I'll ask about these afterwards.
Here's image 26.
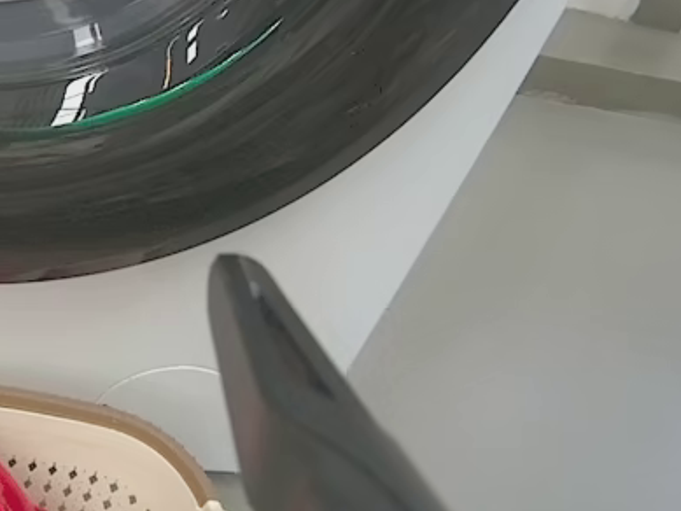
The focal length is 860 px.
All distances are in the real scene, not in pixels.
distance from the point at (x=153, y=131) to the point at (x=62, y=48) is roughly 6.3 cm
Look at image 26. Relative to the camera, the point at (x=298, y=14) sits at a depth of 40.5 cm.
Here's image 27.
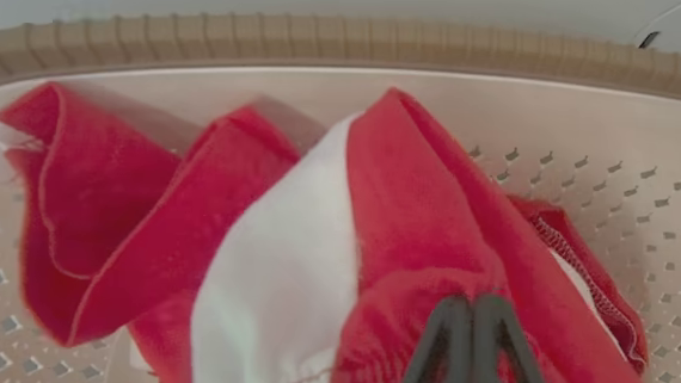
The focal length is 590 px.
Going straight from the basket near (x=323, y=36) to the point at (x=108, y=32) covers 6.0 cm.
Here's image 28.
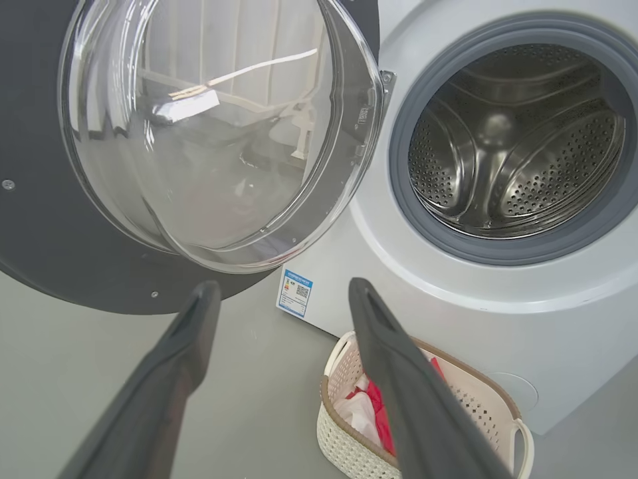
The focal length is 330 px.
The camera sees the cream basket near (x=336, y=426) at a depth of 49.7 cm.
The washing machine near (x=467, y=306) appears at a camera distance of 58.1 cm.
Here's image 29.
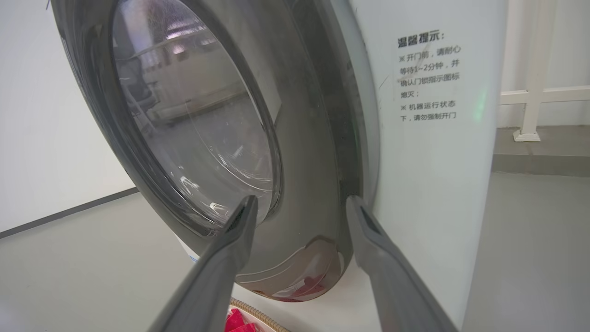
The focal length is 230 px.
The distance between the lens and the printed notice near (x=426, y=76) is 13.1 cm.
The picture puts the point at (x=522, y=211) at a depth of 63.9 cm.
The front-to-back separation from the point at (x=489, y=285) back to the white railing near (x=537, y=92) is 26.2 cm.
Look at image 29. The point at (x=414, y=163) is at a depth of 16.0 cm.
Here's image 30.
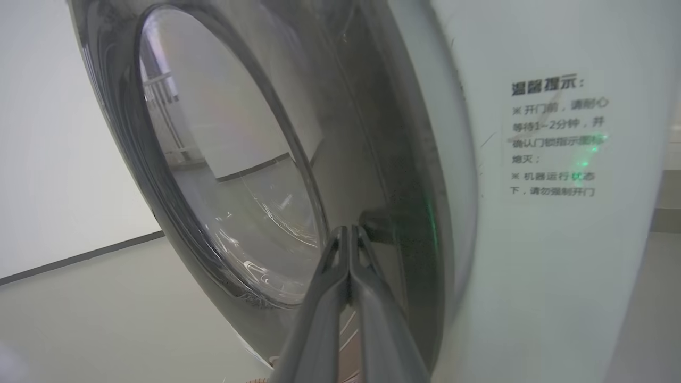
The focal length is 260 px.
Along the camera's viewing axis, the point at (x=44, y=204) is 115.9 cm out.
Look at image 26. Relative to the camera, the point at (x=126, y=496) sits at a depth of 51.7 cm.
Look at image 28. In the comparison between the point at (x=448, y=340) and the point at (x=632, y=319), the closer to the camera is the point at (x=632, y=319).
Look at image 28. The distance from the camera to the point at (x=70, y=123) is 20.2 cm.
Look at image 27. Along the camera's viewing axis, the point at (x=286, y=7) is 25.6 cm out.
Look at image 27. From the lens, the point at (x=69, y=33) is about 18.9 cm away.
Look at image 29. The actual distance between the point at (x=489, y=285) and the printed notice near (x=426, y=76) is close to 58.3 cm.
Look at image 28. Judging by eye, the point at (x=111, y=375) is 52.5 cm from the camera.
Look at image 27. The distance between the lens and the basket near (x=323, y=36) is 18.3 cm.
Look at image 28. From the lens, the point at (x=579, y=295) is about 50.4 cm away.
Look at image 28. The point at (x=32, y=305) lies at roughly 59.3 cm from the camera.
